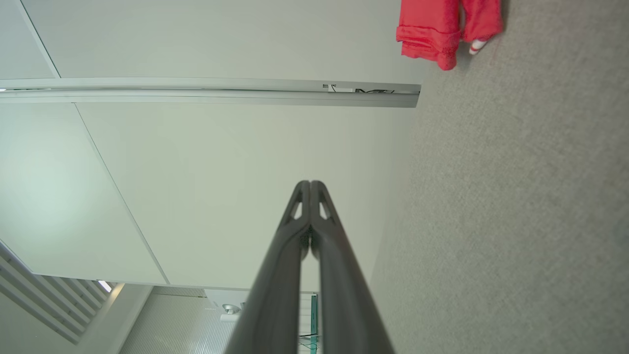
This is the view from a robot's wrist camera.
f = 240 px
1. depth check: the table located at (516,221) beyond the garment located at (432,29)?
no
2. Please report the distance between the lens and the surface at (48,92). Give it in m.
0.678 metres
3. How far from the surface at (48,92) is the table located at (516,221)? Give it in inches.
43.1 inches
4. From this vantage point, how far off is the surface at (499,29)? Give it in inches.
7.1 inches
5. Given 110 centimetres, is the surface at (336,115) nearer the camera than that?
yes
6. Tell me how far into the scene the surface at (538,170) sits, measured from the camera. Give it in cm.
15.1 centimetres
